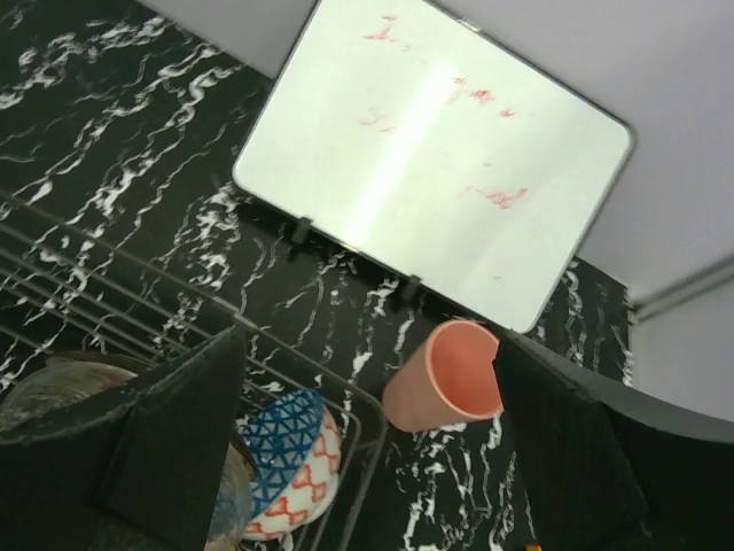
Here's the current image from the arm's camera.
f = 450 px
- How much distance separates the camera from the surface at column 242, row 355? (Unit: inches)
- Approximately 5.8 in.
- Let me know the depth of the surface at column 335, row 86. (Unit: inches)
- 20.1 in.
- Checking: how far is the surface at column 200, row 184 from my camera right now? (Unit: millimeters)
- Estimated at 524 mm.
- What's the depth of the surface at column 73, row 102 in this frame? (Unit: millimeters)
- Somewhere near 512 mm.
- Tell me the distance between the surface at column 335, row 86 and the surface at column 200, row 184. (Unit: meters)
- approx 0.193 m
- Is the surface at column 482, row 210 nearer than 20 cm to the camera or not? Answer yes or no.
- no
